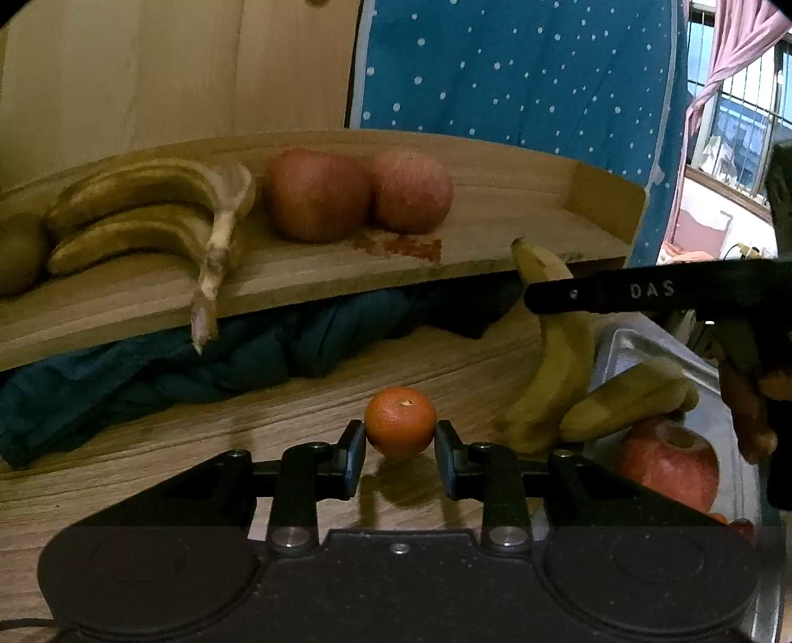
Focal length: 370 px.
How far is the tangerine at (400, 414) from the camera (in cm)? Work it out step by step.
Real span ≈ 2.9 cm
Endpoints: (400, 387), (400, 457)
Span in the image = 457 - 387 = 70 px
Depth = focal length * real span / span in the image = 370 * 2.9 / 70 = 15.3 cm
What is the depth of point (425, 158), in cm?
24.3
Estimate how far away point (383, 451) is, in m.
0.149
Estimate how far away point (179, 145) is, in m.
0.189
